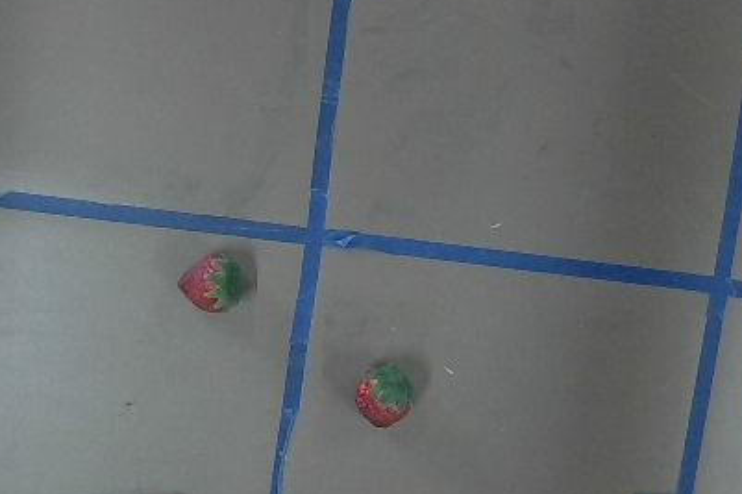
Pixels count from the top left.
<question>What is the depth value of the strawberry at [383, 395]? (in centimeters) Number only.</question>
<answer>46.6</answer>
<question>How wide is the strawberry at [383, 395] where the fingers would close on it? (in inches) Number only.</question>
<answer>1.2</answer>
